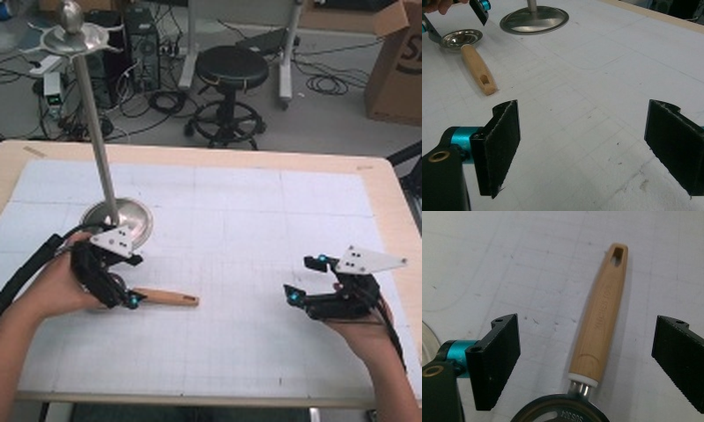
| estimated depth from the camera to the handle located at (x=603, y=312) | 13.5 centimeters. |
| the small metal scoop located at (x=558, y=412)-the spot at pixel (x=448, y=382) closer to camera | The spot at pixel (x=448, y=382). |
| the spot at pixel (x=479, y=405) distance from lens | 6.8 centimeters. |
